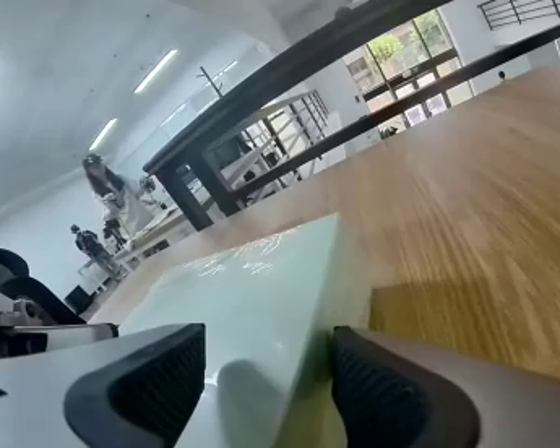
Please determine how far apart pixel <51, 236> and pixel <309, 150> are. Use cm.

681 centimetres or so.

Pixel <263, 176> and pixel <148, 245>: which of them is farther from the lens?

Pixel <148, 245> sits farther back.

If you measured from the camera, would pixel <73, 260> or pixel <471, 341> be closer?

Pixel <471, 341>.

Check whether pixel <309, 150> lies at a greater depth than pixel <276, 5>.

no

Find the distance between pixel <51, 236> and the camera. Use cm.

457 centimetres, roughly.

